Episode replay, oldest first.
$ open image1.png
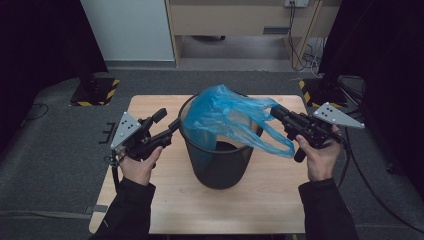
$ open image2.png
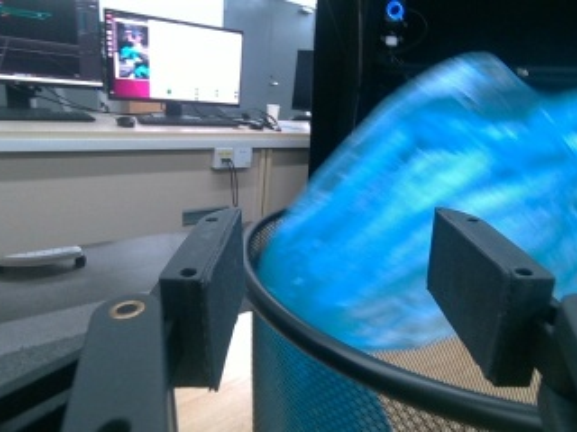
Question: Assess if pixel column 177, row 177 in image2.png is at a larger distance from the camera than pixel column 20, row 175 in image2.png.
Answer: yep

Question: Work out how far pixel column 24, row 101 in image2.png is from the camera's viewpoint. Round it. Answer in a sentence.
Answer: The camera is 1.6 m from pixel column 24, row 101 in image2.png.

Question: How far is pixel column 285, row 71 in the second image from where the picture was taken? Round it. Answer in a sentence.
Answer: I'd say 4.8 m.

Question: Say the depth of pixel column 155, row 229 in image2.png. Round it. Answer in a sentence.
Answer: That's 1.6 m.

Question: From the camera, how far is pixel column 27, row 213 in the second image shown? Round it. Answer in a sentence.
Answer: It's about 1.3 m away.

